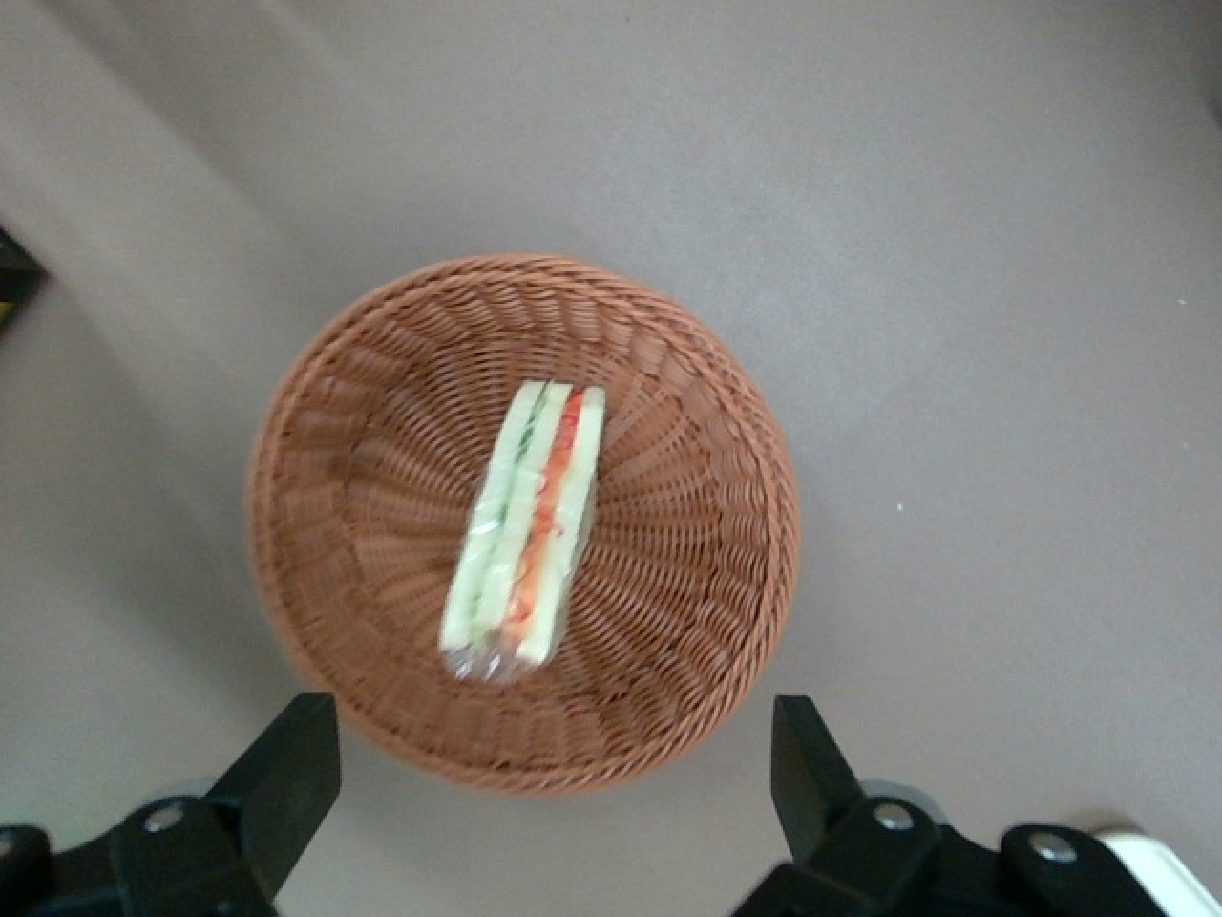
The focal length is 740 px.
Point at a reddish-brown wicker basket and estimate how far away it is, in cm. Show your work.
Pixel: (375, 444)
Edge pixels: (252, 524), (797, 524)
Apparent size = 797 - 252 = 545 px
Physical size ≈ 28.7 cm
Depth = focal length * physical size / apparent size = 740 * 28.7 / 545 = 39.0 cm
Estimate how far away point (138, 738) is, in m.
0.487
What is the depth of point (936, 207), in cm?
39.1
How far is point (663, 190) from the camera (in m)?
0.398
